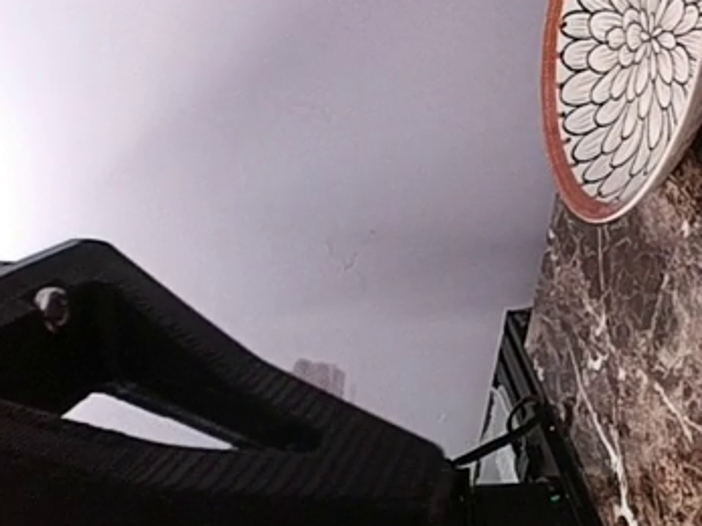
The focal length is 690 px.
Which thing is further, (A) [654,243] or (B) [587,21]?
(B) [587,21]

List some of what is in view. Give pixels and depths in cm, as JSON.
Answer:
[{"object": "petal-patterned plate", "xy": [636, 25], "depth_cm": 35.2}]

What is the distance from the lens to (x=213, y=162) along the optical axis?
53.4 centimetres

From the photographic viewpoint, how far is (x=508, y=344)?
60.3 centimetres

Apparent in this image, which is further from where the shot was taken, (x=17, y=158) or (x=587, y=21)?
(x=17, y=158)

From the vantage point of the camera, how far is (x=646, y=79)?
344 millimetres

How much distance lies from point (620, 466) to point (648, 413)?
4.8 centimetres

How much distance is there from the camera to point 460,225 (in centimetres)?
56.8

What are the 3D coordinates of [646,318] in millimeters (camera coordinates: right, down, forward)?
(161, 29, 354)

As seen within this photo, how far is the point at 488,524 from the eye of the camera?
422 mm

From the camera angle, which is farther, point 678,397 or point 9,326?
point 678,397

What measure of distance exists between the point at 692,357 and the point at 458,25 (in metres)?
0.307

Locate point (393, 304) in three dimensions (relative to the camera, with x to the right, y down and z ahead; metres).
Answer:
(0.037, 0.036, 0.598)

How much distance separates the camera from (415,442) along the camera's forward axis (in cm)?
8.4

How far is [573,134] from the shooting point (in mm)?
408

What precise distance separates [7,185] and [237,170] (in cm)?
19.8

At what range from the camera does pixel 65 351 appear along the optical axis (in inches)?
3.98

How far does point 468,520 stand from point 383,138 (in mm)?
290
